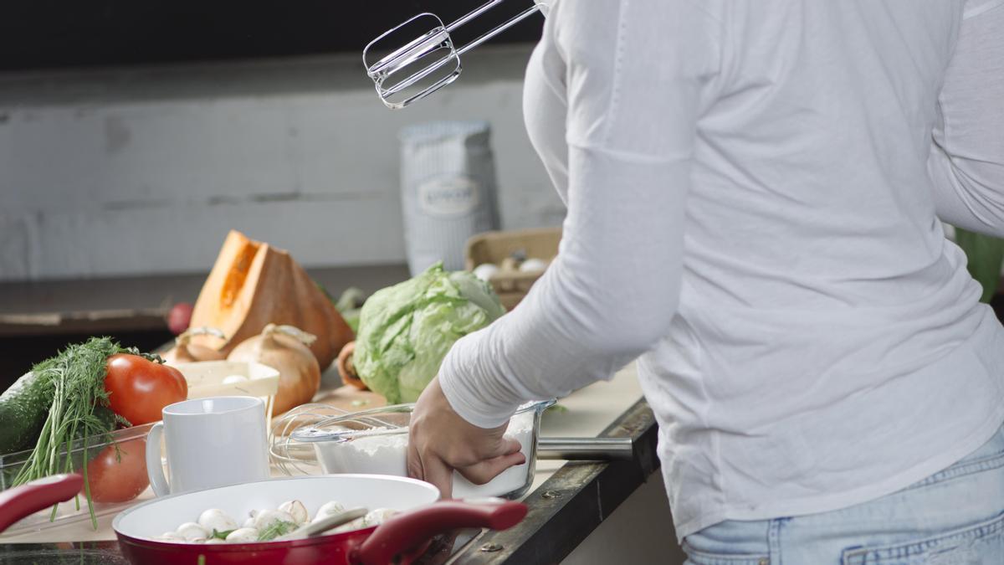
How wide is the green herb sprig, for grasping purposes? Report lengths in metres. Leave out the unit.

0.09

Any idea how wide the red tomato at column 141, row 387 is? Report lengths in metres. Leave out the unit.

0.07

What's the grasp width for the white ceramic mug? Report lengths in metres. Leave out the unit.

0.07

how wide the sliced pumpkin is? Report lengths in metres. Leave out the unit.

0.18

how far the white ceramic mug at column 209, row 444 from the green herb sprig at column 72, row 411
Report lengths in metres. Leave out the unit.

0.15

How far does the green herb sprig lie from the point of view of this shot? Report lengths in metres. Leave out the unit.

1.48

